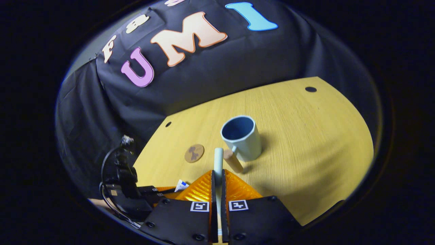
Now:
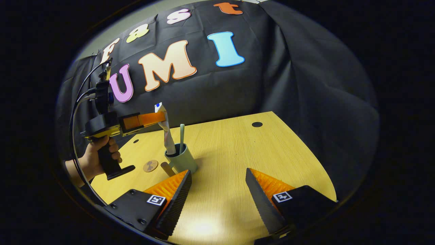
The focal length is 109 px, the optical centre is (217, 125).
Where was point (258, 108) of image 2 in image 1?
[302, 72]
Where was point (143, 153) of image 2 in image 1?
[181, 138]
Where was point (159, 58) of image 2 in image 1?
[175, 31]
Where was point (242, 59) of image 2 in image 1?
[274, 24]
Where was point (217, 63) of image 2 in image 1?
[249, 27]
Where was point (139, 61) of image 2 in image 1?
[152, 40]
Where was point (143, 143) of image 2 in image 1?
[178, 125]
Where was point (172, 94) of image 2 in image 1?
[203, 63]
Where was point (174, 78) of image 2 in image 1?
[201, 46]
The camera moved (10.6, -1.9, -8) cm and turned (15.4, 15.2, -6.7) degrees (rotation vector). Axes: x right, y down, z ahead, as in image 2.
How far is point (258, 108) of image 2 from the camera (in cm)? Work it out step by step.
Same point in image 1: (302, 72)
Lens distortion: too large to triangulate
Depth by eye: about 66.2 cm
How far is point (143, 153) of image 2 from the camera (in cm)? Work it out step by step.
Same point in image 1: (181, 138)
Lens distortion: too large to triangulate
Depth by eye: about 46.4 cm
